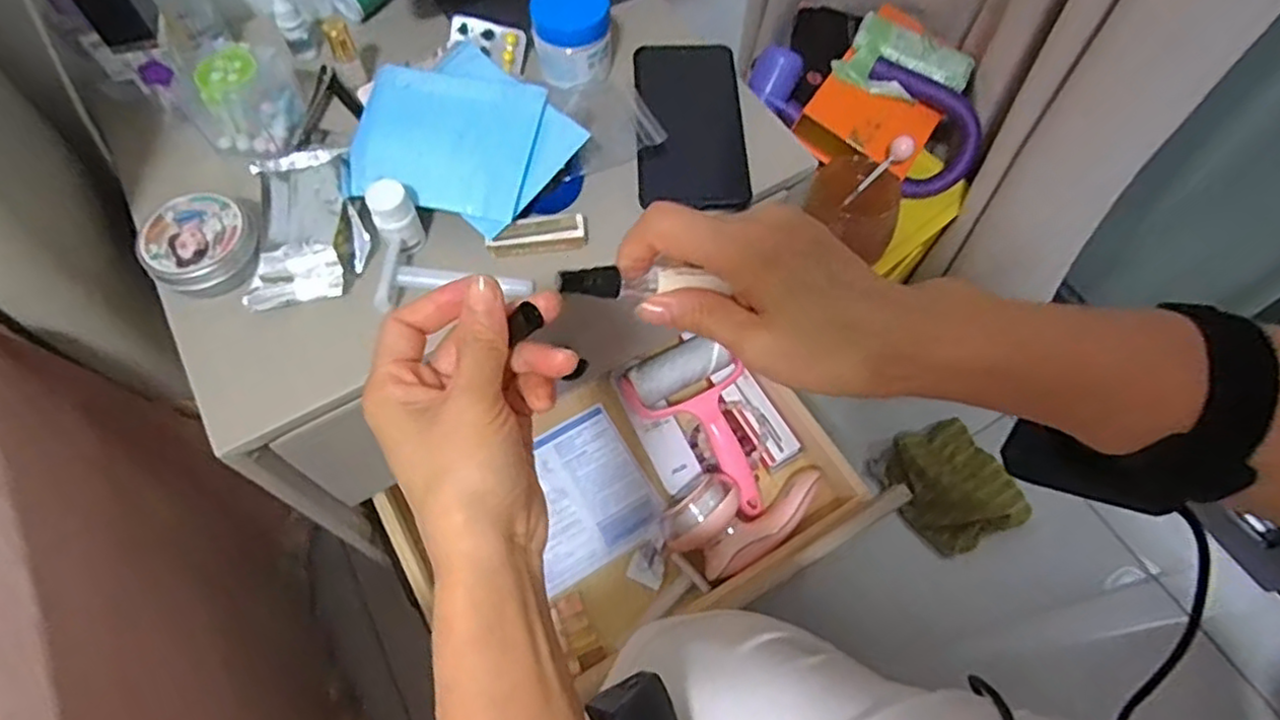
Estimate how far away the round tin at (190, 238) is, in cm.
45.7
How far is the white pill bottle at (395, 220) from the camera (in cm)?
45.0
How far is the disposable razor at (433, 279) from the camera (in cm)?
46.1
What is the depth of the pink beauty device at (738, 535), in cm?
63.8
